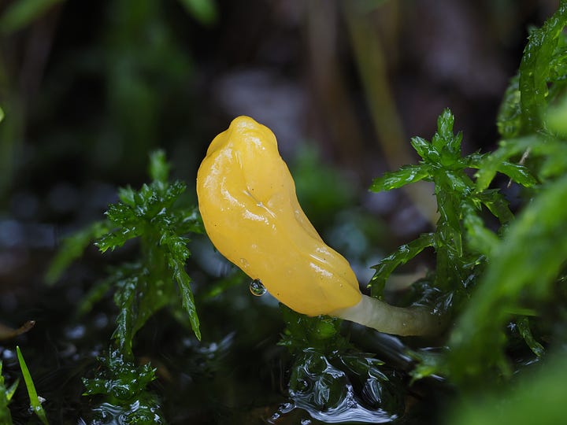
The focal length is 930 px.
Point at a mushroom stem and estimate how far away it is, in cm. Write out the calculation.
Location: (392, 318)
Opposite edges: (331, 312), (444, 326)
Size in pixels = sqrt((444 - 331)^2 + (326 - 312)^2) = 114 px
True size ≈ 1.2 cm
Depth = focal length * true size / size in pixels = 930 * 1.2 / 114 = 9.8 cm
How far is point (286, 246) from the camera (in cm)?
9.3
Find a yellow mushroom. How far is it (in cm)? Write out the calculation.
Location: (282, 234)
Opposite edges: (206, 154), (398, 334)
Size in pixels = sqrt((398 - 206)^2 + (334 - 154)^2) = 263 px
True size ≈ 2.6 cm
Depth = focal length * true size / size in pixels = 930 * 2.6 / 263 = 9.2 cm
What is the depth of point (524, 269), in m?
0.08
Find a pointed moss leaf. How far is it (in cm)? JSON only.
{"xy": [186, 293], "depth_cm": 9.9}
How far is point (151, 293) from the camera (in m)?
0.11
